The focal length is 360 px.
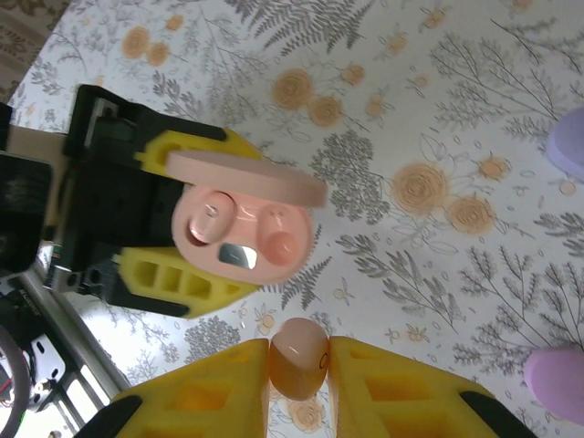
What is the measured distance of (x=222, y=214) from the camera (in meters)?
0.14

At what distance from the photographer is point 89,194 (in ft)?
0.51

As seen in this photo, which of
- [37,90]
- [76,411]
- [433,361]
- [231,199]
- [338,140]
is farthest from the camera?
[37,90]

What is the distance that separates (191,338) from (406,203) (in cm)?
22.7

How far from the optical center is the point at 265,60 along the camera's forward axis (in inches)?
13.59

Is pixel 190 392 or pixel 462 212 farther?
pixel 462 212

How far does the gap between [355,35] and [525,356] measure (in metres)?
0.29

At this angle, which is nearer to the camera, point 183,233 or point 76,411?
point 183,233

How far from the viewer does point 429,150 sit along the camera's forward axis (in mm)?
280

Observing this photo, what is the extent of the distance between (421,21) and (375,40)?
3.9 centimetres

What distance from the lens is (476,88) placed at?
10.80 inches

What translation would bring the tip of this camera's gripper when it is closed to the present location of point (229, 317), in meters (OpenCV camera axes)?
(-0.060, 0.052, 0.226)

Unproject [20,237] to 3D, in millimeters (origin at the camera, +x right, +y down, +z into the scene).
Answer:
(-94, 7, 121)

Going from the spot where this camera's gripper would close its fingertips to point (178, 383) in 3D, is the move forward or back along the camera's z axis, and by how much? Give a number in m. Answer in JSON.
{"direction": "back", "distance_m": 0.025}

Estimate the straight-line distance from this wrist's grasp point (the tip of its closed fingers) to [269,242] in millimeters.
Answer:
59

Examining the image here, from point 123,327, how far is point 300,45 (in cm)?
32.7

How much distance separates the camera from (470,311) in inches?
10.00

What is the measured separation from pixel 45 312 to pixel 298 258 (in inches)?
15.34

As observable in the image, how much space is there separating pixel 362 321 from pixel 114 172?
0.20 metres

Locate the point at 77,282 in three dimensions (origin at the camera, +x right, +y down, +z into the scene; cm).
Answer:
(-10.0, 2.9, 16.2)

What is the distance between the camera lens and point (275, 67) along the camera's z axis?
34.0 cm

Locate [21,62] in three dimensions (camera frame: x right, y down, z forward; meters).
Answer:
(-0.411, -0.235, 0.530)

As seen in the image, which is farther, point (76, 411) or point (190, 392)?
point (76, 411)

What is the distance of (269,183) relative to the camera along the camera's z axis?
0.11 metres

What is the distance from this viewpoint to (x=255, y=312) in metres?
0.31

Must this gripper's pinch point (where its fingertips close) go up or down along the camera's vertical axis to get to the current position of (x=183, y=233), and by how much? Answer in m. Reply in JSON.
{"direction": "up", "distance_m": 0.030}

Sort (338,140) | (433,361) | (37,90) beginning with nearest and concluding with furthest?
1. (433,361)
2. (338,140)
3. (37,90)
